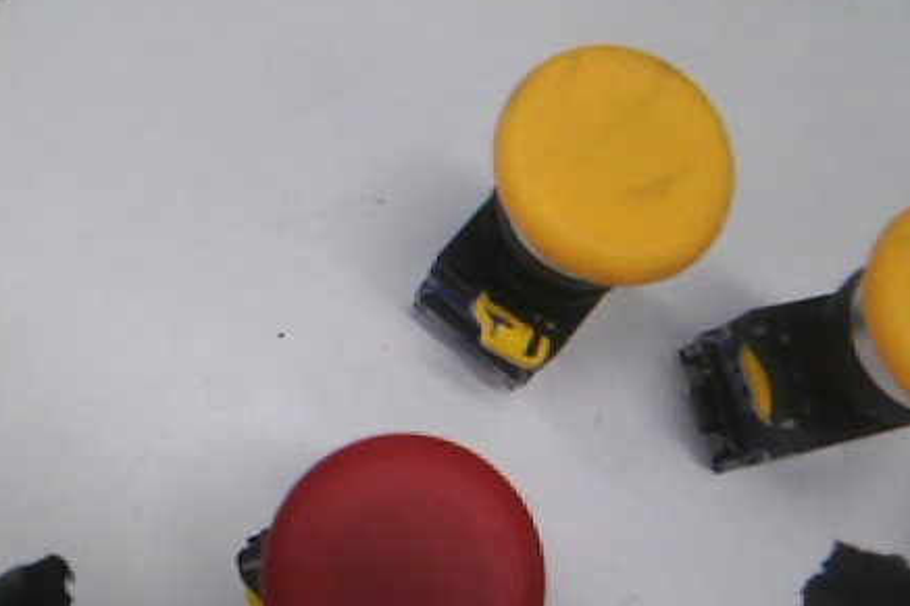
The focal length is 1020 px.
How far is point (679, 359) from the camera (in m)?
0.232
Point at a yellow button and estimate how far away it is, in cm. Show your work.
Pixel: (613, 148)
Endpoints: (613, 46), (613, 286)
Apparent size = 286 - 46 = 240 px
Real size ≈ 3.8 cm
Depth = focal length × real size / apparent size = 1020 × 3.8 / 240 = 16.1 cm
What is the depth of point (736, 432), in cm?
21.2
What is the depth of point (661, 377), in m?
0.230
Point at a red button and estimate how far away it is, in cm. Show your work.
Pixel: (405, 565)
Endpoints: (263, 581), (544, 581)
Apparent size = 544 - 263 = 281 px
Real size ≈ 3.8 cm
Depth = focal length × real size / apparent size = 1020 × 3.8 / 281 = 13.8 cm
